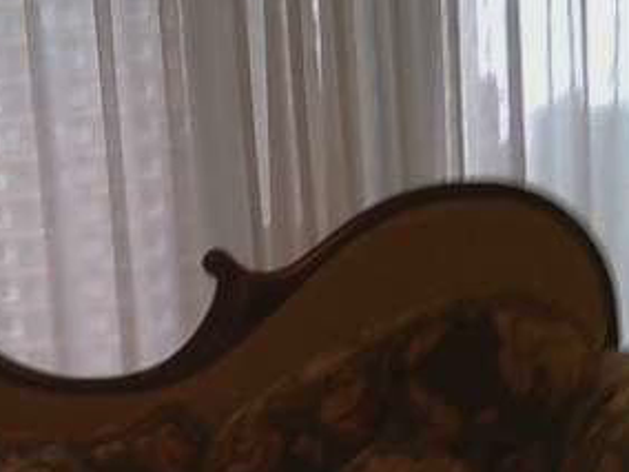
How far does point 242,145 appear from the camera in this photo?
2.449 metres

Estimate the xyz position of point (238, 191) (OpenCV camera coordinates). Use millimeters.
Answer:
(-215, -121, 2448)

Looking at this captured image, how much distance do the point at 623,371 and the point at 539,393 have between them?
0.161 meters

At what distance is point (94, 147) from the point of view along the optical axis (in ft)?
7.962

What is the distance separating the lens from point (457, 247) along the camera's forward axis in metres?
1.814

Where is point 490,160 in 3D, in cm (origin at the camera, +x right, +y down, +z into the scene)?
(46.8, -19.6, 248.8)

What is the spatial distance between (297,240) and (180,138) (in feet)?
1.416

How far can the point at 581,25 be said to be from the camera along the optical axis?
2.495 meters

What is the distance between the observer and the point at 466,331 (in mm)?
1582

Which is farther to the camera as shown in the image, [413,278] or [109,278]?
[109,278]

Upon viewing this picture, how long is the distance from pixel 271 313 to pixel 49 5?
3.862 feet

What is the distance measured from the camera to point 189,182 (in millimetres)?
2439

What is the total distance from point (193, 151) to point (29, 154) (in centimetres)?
46.6

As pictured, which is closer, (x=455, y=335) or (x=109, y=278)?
(x=455, y=335)

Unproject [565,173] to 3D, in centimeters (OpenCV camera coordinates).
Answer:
(66.5, -15.7, 248.9)

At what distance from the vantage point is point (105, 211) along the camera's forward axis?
2427 millimetres

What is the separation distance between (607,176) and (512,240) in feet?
2.583

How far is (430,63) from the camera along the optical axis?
2.494m

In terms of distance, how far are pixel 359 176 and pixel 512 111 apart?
0.436 metres

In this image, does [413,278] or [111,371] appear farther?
[111,371]

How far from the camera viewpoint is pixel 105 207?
2427 mm
